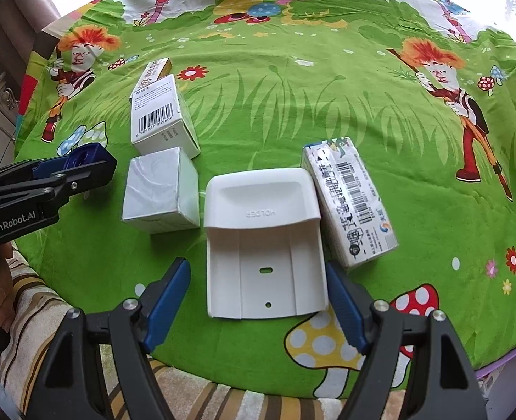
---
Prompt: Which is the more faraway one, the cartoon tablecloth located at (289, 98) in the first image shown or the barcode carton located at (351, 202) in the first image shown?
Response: the cartoon tablecloth

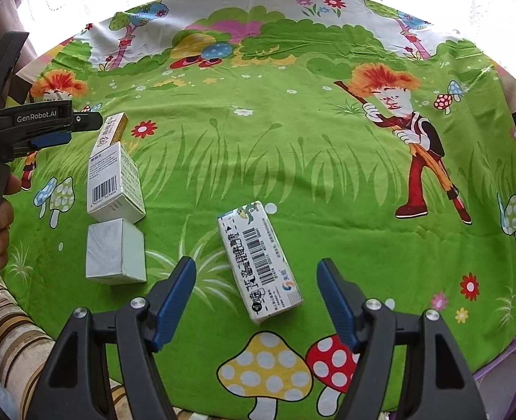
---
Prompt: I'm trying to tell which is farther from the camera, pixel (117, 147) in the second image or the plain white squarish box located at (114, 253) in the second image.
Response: pixel (117, 147) in the second image

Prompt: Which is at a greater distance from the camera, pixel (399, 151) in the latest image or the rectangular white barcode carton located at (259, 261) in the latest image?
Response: pixel (399, 151) in the latest image

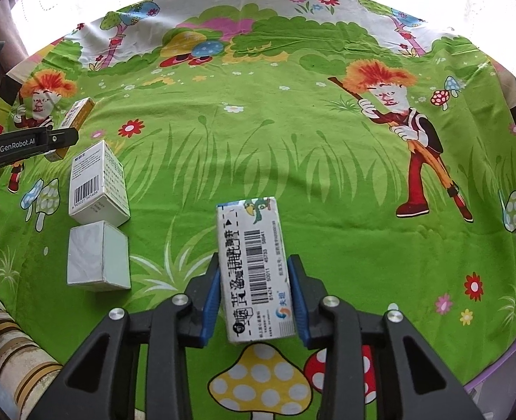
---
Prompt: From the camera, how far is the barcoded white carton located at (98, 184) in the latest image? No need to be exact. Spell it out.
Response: thirteen centimetres

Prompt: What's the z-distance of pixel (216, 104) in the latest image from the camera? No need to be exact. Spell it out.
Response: twenty-two centimetres

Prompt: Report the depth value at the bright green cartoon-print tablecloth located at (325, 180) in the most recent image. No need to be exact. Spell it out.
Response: seventeen centimetres

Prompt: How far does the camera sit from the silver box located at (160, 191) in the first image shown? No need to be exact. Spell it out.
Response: eleven centimetres

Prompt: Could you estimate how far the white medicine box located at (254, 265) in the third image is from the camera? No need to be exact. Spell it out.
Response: ten centimetres

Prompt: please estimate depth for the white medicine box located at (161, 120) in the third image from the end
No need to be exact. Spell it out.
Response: twelve centimetres

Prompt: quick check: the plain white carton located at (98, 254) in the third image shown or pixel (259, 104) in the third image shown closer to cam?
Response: the plain white carton located at (98, 254) in the third image shown

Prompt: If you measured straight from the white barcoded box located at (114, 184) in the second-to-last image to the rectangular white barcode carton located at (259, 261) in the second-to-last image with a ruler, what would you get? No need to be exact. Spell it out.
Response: thirteen centimetres

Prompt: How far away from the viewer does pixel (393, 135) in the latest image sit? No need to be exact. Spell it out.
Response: twenty centimetres

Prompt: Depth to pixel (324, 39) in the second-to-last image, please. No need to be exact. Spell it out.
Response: twenty-seven centimetres

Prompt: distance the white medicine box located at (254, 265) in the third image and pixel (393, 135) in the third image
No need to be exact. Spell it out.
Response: twenty-one centimetres

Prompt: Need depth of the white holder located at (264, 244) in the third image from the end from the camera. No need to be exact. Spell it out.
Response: thirteen centimetres

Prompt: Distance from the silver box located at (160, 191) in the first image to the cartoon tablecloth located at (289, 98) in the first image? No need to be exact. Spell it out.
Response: thirteen centimetres

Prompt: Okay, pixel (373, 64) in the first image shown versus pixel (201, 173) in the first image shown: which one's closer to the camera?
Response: pixel (201, 173) in the first image shown

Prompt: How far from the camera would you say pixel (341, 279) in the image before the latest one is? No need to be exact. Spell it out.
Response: nine centimetres

